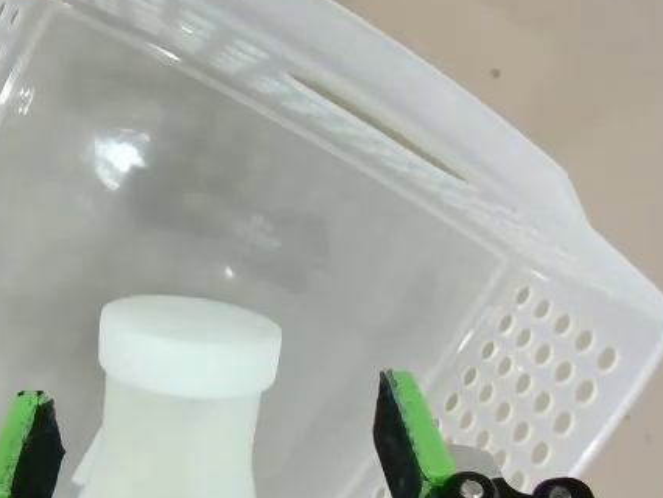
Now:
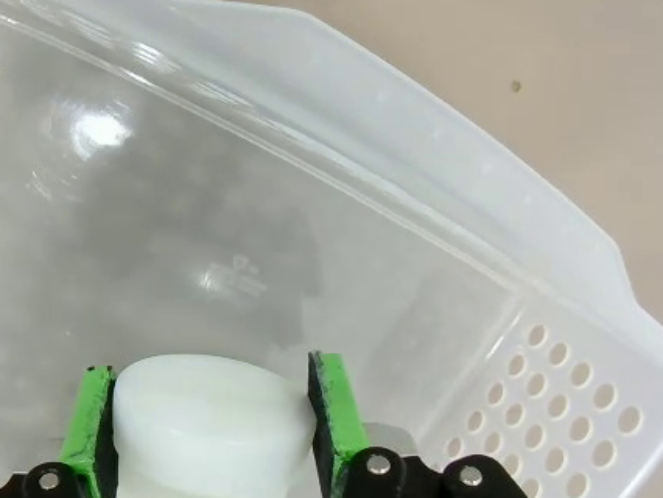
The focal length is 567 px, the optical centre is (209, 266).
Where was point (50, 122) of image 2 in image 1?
[93, 103]
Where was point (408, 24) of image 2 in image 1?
[401, 15]
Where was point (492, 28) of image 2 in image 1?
[474, 18]
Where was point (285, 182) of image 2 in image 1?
[301, 156]
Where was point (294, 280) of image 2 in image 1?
[312, 246]
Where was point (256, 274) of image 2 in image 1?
[277, 240]
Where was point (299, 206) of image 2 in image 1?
[314, 177]
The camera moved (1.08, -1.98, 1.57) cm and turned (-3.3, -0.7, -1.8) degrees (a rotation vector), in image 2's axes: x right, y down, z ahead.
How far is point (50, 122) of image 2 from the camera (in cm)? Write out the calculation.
In image 1: (93, 103)
Lens distortion: too large to triangulate
Depth ≈ 13.8 cm
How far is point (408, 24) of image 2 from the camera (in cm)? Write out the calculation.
In image 1: (401, 15)
Lens distortion: too large to triangulate
Depth ≈ 13.5 cm
